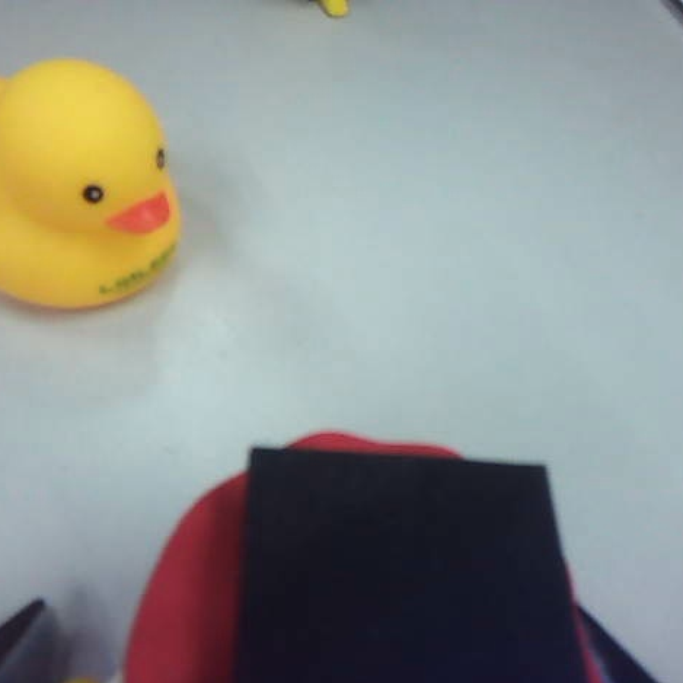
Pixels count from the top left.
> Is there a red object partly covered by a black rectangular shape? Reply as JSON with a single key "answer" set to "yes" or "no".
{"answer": "yes"}
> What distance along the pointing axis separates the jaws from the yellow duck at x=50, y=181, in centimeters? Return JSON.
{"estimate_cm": 3.8}
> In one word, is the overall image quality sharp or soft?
Soft
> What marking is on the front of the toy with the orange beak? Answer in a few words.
Small dark green lettering
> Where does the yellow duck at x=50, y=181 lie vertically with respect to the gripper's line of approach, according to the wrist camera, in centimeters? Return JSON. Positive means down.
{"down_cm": -5.2}
